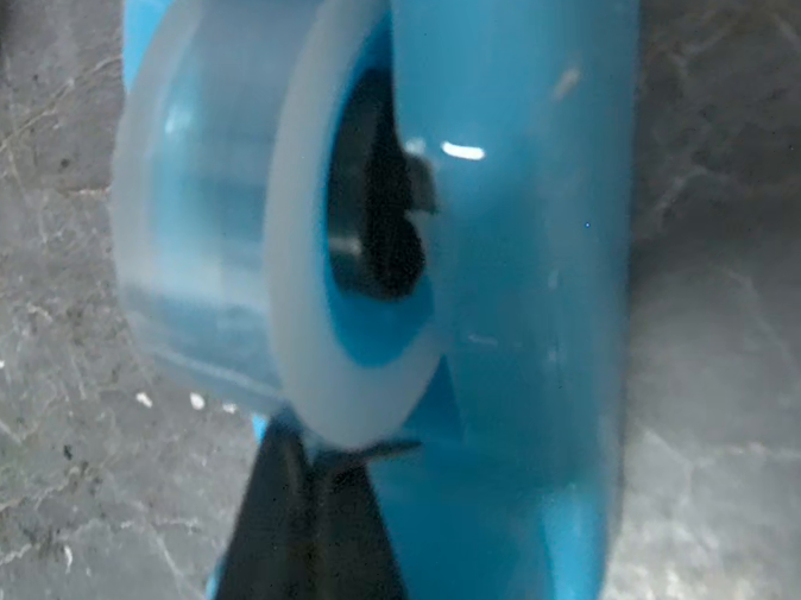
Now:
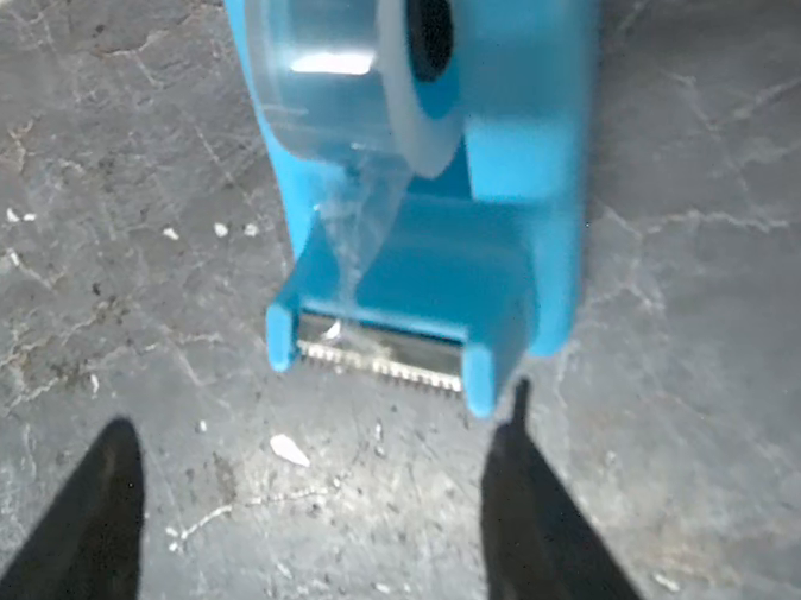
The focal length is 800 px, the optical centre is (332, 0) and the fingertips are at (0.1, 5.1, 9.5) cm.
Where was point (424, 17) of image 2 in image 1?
[370, 226]
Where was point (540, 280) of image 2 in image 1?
[553, 552]
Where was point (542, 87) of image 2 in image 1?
[539, 324]
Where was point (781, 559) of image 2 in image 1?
out of view
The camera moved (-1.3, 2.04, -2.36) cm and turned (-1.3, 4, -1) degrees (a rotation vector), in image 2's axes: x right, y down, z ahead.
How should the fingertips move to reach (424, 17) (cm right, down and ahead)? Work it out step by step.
In image 1: (370, 226)
Lens distortion: small
Corrected for the turn = (370, 226) rotated by (1.3, -4, 1) degrees = (310, 207)
Disparity in y = 207 − 17 = 190 px
Pixels from centre = 207 − 0 = 207 px
Depth = (focal length × move down − pixels from centre × move ahead) ÷ disparity = (800 × 2.04 − 207 × (-2.36)) ÷ 190 = (1632 − (-488.52)) ÷ 190 = 2120.52 ÷ 190 = 11.2 cm
Right of the camera = (x − centre x) × depth ÷ focal length = (424 − 332) × 11.2 ÷ 800 = 1.3 cm
Down from the camera = (y − centre y) × depth ÷ focal length = (17 − 0) × 11.2 ÷ 800 = 0.2 cm
From the fingertips = (right, down, depth) − fingertips = (1.3, 0.2, 11.2) − (0.1, 5.1, 9.5) = (1.2, -4.9, 1.7) cm
Would closing now pinch that exact spot? no
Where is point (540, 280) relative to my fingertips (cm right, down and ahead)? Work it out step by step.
In image 1: (553, 552)
Lens distortion: small
Corrected for the turn = (553, 552) rotated by (1.3, -4, 1) degrees = (482, 520)
Disparity in y = 520 − 280 = 240 px
Pixels from centre = 520 − 0 = 520 px
Depth = (focal length × move down − pixels from centre × move ahead) ÷ disparity = (800 × 2.04 − 520 × (-2.36)) ÷ 240 = (1632 − (-1227.2)) ÷ 240 = 2859.2 ÷ 240 = 11.9 cm
Right of the camera ≈ 3.1 cm
Down from the camera ≈ 3.9 cm
From the fingertips = (right, down, depth) − fingertips = (3.1, 3.9, 11.9) − (0.1, 5.1, 9.5) = (3.0, -1.2, 2.4) cm
Would closing now pinch that exact spot? no
